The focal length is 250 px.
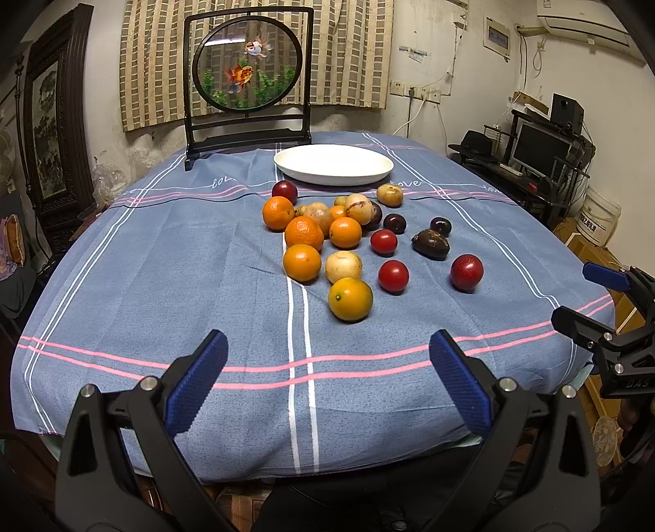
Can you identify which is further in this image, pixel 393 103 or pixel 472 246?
pixel 393 103

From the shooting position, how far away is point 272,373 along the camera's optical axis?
0.16m

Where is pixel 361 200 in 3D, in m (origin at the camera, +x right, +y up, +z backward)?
(0.041, 0.072, -0.301)

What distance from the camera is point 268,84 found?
55.2 cm

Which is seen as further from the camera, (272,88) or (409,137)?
(409,137)

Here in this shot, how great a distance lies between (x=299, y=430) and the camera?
129 mm

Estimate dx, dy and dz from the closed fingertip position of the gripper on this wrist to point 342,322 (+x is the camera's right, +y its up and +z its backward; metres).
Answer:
(0.013, -0.019, -0.081)

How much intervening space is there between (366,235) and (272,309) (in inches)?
6.73

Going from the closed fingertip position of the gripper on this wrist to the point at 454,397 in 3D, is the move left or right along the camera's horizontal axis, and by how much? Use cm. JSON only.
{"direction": "right", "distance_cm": 4.9}

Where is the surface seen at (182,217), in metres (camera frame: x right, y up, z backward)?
(-0.225, 0.065, -0.342)

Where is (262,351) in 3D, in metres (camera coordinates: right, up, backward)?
(-0.049, -0.070, -0.178)

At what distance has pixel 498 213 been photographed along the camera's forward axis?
0.41m

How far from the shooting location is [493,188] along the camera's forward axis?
0.53 metres

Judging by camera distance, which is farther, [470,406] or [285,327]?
[285,327]

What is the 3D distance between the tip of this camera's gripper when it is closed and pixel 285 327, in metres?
0.08

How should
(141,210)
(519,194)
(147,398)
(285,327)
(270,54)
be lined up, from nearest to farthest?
(147,398) < (285,327) < (141,210) < (270,54) < (519,194)

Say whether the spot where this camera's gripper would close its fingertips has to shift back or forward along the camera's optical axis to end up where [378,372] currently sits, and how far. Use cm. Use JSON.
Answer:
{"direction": "forward", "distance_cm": 3.1}

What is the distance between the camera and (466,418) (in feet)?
0.21

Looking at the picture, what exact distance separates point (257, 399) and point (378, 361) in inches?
3.50

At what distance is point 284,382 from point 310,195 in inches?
12.95

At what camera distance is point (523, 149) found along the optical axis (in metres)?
1.15

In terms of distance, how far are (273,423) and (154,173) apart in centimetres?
64.0

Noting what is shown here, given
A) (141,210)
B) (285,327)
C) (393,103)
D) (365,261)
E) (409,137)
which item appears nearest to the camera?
(285,327)

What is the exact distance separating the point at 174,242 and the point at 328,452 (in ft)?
0.99

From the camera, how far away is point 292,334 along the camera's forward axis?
0.19 m

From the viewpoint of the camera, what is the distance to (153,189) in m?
0.43

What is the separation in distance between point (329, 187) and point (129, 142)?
1.40m
